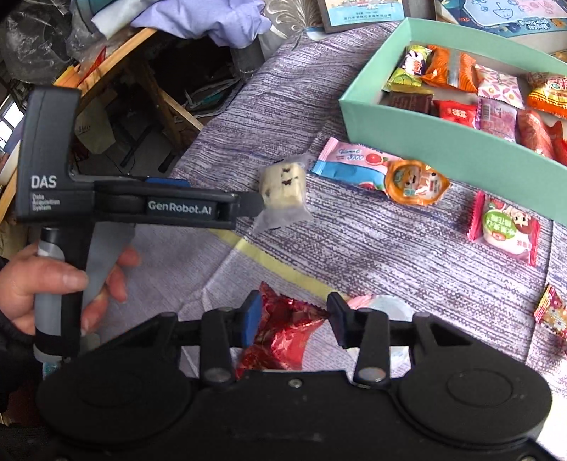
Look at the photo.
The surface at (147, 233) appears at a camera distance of 26.4 cm.
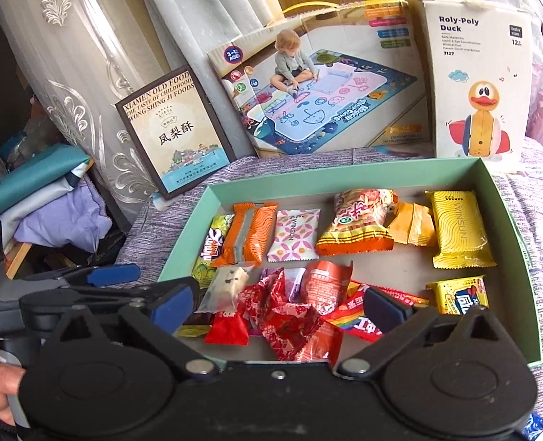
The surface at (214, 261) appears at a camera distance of 33.9 cm.
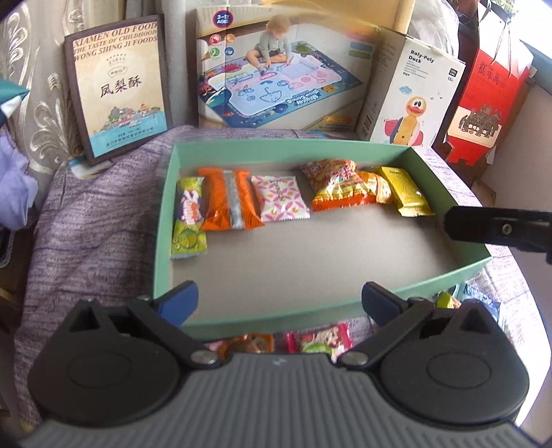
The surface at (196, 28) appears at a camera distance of 28.9 cm.
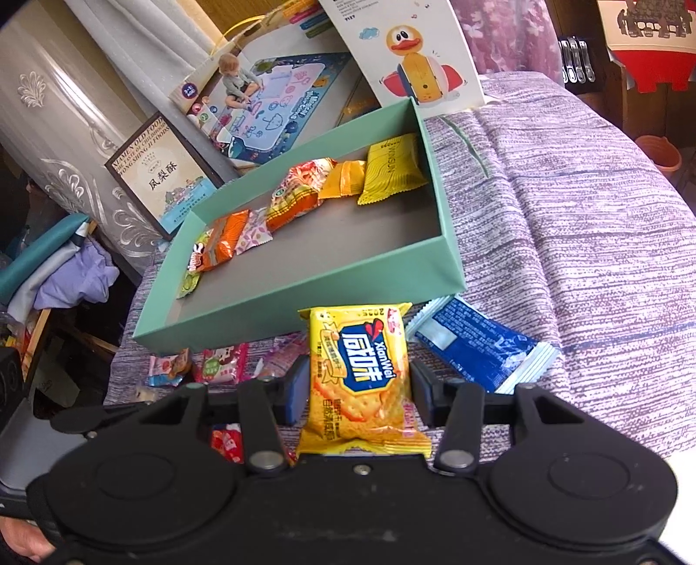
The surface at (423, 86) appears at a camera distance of 34.7 cm.
